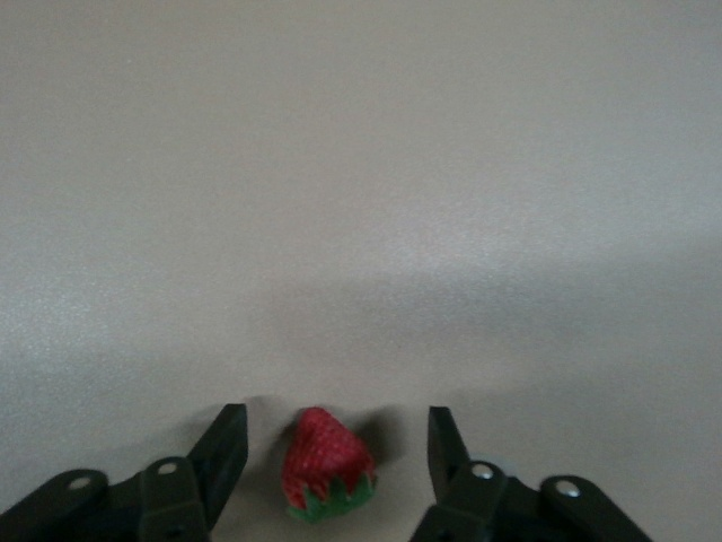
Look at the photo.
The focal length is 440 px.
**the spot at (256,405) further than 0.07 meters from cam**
Yes

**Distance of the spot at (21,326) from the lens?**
Close to 0.148 meters.

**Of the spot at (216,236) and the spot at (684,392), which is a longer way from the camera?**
The spot at (684,392) is more distant.

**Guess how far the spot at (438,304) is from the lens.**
Somewhere near 0.179 meters.

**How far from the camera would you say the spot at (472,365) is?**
About 0.180 meters from the camera.

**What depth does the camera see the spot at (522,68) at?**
About 0.199 meters.

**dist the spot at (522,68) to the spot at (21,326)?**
roughly 0.226 meters

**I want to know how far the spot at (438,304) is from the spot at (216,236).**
Looks like 0.091 meters.

